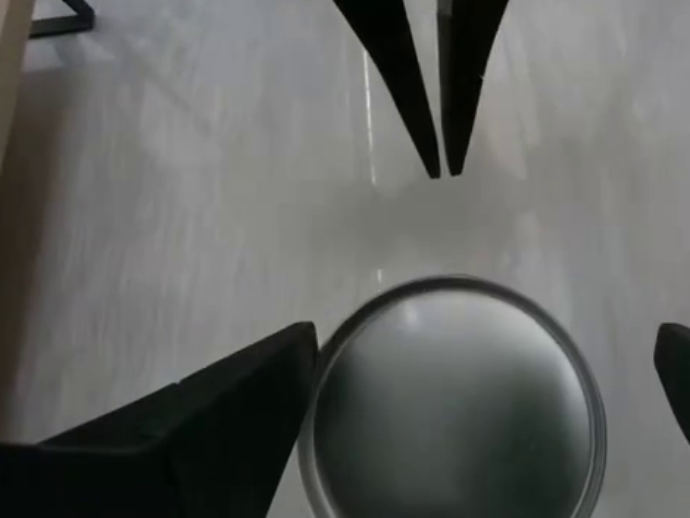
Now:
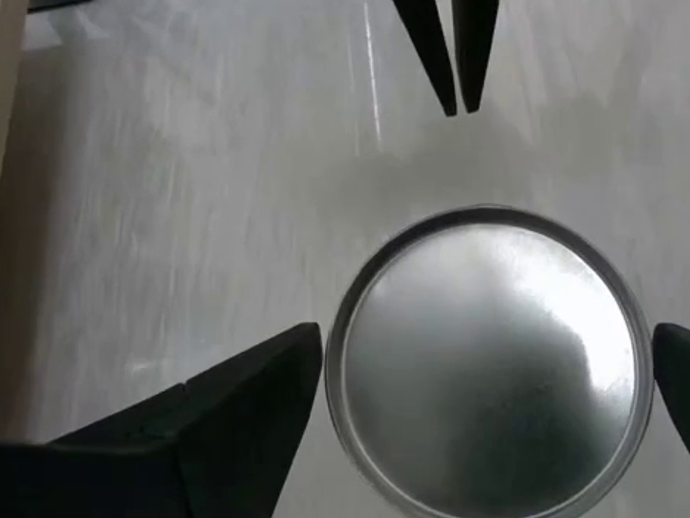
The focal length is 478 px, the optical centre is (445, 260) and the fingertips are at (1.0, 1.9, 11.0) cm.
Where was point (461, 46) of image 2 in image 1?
[446, 106]
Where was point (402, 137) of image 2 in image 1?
[396, 174]
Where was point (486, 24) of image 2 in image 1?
[471, 89]
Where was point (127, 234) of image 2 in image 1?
[118, 261]
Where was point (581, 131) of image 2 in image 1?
[570, 170]
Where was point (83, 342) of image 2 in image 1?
[66, 373]
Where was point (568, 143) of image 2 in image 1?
[557, 182]
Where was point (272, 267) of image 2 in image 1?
[262, 299]
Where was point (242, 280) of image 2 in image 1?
[231, 311]
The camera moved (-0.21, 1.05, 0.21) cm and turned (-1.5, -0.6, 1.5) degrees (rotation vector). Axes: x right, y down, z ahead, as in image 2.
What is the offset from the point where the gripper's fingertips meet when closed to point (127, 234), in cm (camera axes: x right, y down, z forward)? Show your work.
Match in image 1: (118, 261)
Lens distortion: small
Without the rotation = (118, 261) rotated by (1.5, 0.6, -1.5) degrees = (125, 257)
Parallax in y = 257 - 234 = 23 px
Pixels from centre = 257 - 260 = -3 px
Depth = (focal length * move down - pixels from centre * move ahead) / parallax = (478 * 1.05 - (-3) * 0.21) / 23 = (501.9 - (-0.63)) / 23 = 502.53 / 23 = 21.8 cm
Right of the camera ~ -14.7 cm
Down from the camera ~ -1.2 cm
From the fingertips = (right, down, depth) - fingertips = (-14.7, -1.2, 21.8) - (1.0, 1.9, 11.0) = (-15.7, -3.1, 10.8) cm
Between the fingers? no
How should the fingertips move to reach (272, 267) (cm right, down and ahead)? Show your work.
Match in image 1: (262, 299)
Lens distortion: small
Without the rotation = (262, 299) rotated by (1.5, 0.6, -1.5) degrees = (269, 291)
Parallax in y = 291 - 267 = 24 px
Pixels from centre = 291 - 260 = 31 px
Depth = (focal length * move down - pixels from centre * move ahead) / parallax = (478 * 1.05 - 31 * 0.21) / 24 = (501.9 - 6.51) / 24 = 495.39 / 24 = 20.6 cm
Right of the camera = (x - centre x) * depth / focal length = (272 - 445) * 20.6 / 478 = -7.5 cm
Down from the camera = (y - centre y) * depth / focal length = (267 - 260) * 20.6 / 478 = 0.3 cm
From the fingertips = (right, down, depth) - fingertips = (-7.5, 0.3, 20.6) - (1.0, 1.9, 11.0) = (-8.5, -1.6, 9.6) cm
Between the fingers? no
